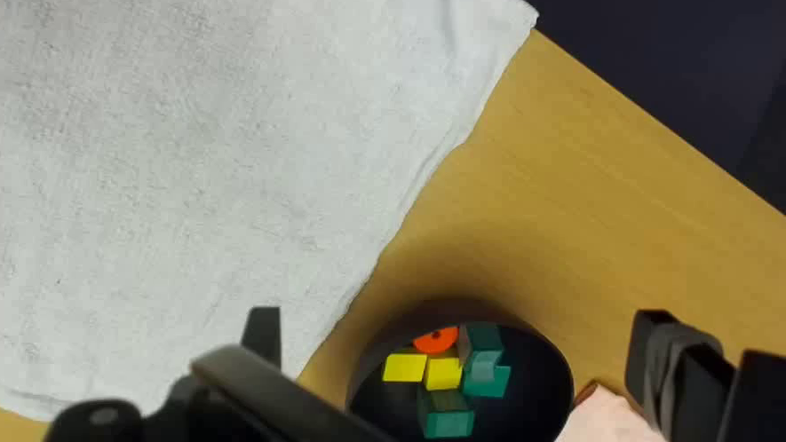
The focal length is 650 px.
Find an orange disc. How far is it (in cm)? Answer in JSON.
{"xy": [432, 343], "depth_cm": 50.2}
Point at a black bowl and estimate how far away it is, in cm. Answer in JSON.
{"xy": [519, 421], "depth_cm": 53.1}
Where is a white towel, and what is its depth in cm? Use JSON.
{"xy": [120, 114], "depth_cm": 40.6}
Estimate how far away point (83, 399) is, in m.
0.513
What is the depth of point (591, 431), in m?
0.582
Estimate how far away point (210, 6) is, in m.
0.381
